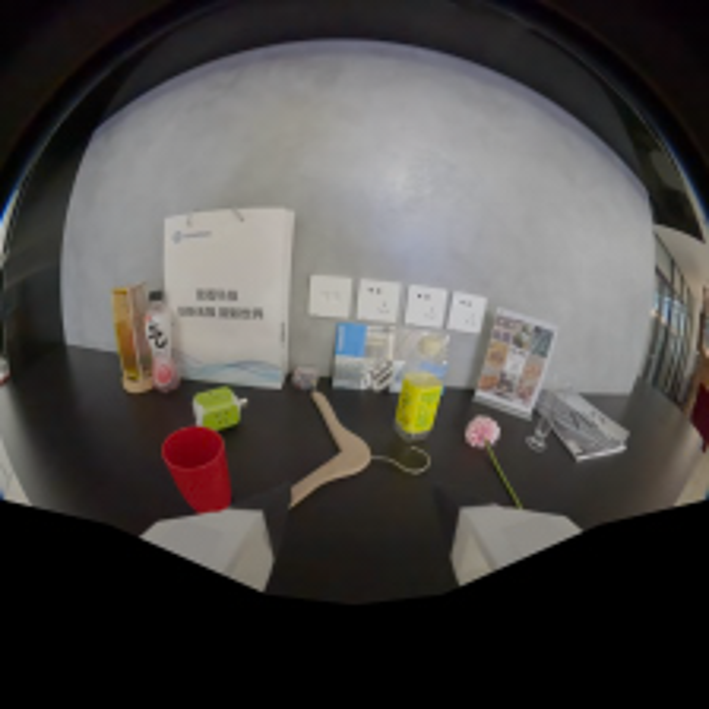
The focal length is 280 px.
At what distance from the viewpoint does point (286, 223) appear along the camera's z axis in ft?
1.39

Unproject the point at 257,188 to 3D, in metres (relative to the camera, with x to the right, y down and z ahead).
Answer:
(-0.202, -0.352, 0.475)

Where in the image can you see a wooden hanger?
(352, 454)

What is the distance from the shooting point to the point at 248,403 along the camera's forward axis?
49.1 cm

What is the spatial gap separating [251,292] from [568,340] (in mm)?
800

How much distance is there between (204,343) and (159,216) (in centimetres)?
35.3

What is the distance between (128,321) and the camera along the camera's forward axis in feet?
1.30

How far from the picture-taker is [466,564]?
0.243ft

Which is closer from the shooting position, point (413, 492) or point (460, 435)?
point (413, 492)

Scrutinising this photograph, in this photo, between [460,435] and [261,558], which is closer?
[261,558]

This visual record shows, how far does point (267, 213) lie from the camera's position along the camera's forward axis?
1.330 ft

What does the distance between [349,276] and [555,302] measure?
532mm

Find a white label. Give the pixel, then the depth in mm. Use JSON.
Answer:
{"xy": [159, 340], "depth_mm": 425}

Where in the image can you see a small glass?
(542, 432)

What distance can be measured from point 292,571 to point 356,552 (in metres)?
0.07

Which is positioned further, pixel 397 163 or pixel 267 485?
pixel 397 163

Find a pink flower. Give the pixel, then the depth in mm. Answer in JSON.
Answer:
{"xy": [482, 432], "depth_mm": 427}

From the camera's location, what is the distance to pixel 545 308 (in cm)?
57.5

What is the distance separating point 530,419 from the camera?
20.32 inches

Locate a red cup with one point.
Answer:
[197,466]

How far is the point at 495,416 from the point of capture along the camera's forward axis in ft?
1.74

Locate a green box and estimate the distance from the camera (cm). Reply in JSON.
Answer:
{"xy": [219, 406], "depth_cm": 38.4}

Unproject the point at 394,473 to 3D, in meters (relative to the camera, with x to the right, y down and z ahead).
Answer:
(0.056, 0.166, 0.366)
